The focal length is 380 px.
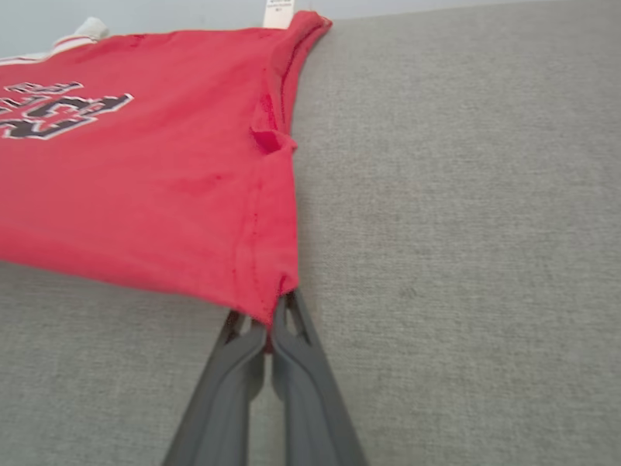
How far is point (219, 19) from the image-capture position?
60.8 centimetres

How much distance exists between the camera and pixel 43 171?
182 millimetres

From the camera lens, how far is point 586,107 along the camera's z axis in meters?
0.225

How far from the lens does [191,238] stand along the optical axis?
0.473 feet

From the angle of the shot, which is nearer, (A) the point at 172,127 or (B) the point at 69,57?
(A) the point at 172,127

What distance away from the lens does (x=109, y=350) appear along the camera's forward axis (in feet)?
0.485

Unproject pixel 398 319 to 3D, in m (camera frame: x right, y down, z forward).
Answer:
(0.034, 0.034, 0.149)

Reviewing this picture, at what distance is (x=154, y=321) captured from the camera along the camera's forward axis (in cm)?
15.5

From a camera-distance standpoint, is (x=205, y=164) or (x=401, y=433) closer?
(x=401, y=433)

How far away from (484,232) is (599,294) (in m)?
0.047

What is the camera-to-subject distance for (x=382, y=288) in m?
0.157

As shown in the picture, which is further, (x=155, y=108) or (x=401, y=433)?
(x=155, y=108)

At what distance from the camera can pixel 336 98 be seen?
9.74 inches

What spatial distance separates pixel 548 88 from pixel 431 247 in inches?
5.72

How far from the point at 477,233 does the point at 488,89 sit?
117 mm

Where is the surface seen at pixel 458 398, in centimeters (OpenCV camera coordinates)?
(5.0, 5.7, 13.0)

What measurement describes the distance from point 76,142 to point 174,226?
0.114 m
